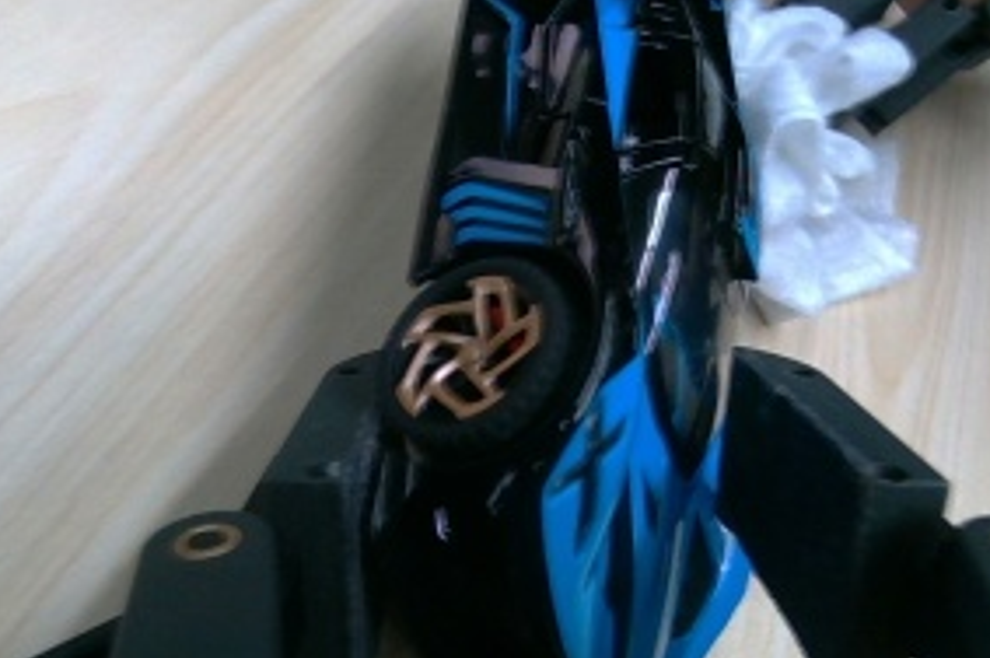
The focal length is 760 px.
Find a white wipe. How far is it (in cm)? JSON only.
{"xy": [813, 68], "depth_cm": 13.4}
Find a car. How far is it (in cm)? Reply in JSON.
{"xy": [564, 572], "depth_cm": 7.3}
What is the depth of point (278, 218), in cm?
13.3
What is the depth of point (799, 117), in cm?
13.1
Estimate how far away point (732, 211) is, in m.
0.09
